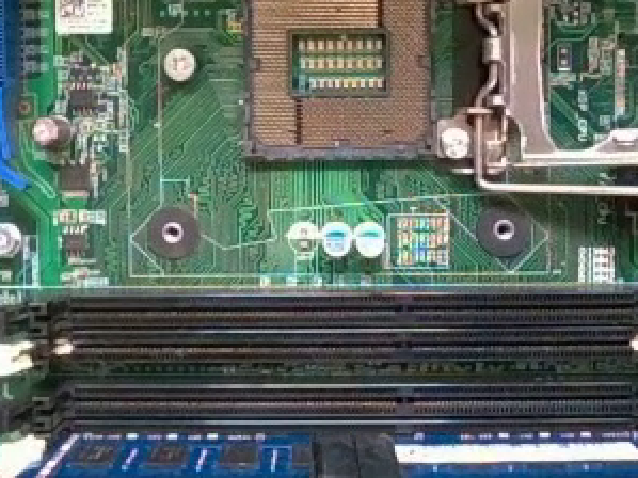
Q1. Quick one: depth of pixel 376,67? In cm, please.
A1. 18.8 cm

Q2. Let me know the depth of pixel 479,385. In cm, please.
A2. 19.1 cm

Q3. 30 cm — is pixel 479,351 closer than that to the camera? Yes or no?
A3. yes

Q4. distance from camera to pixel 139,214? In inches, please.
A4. 7.6 in

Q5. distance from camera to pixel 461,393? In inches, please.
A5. 7.5 in

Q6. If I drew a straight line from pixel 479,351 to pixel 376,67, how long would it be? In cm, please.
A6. 6.7 cm

